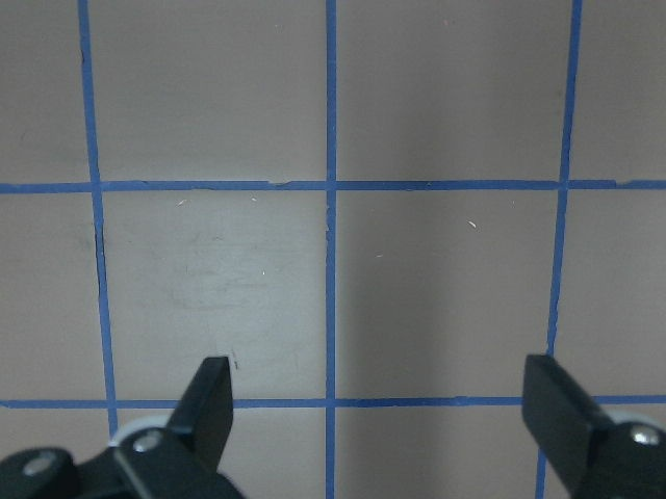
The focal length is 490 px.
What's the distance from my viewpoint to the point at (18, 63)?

479 millimetres

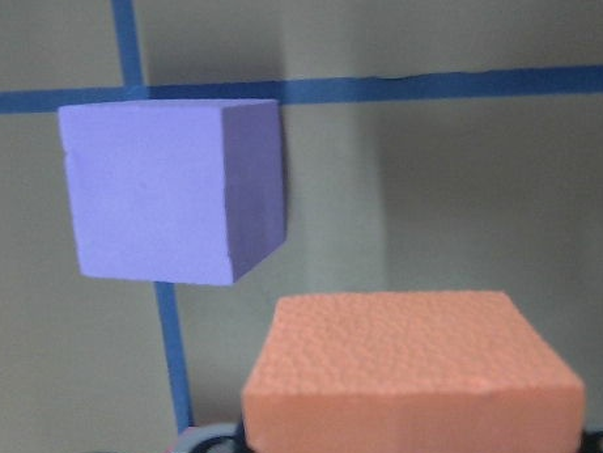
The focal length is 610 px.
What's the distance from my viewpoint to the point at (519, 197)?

237 millimetres

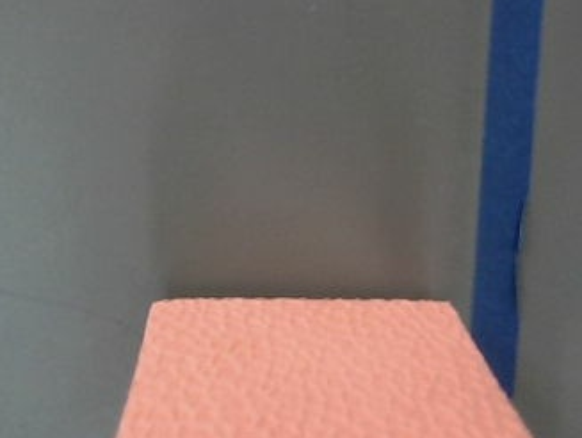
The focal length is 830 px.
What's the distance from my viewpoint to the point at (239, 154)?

163 millimetres

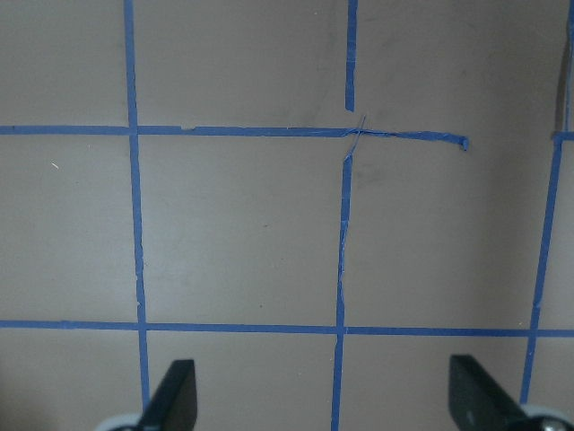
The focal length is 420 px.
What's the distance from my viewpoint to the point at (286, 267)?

497 millimetres

